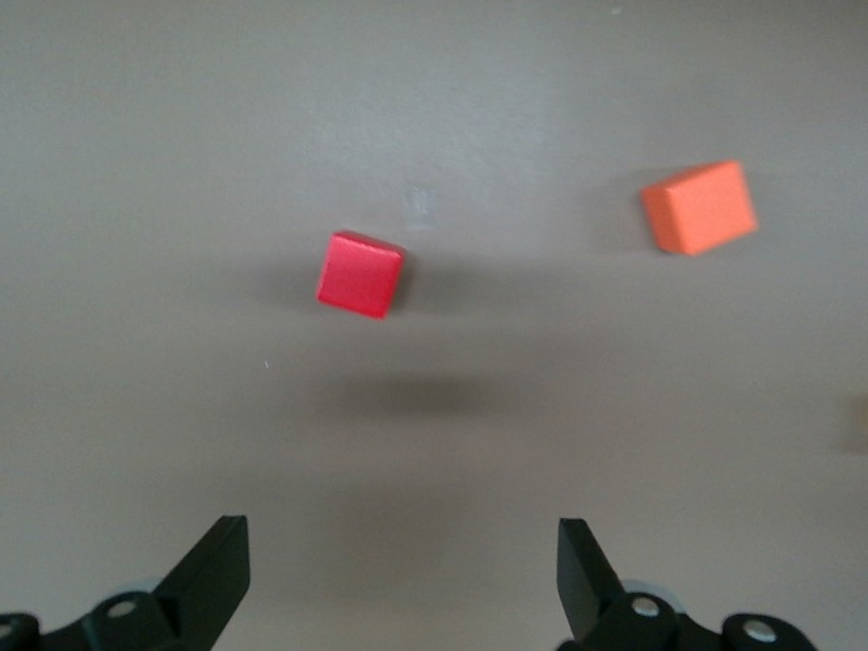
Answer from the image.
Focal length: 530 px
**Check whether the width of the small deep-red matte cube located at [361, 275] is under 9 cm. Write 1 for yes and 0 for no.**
1

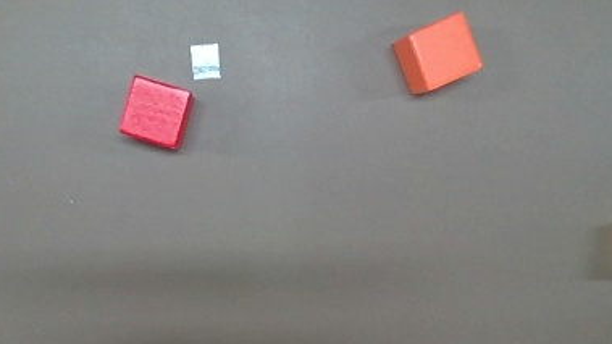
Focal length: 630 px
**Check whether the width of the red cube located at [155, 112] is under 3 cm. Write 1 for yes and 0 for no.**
0

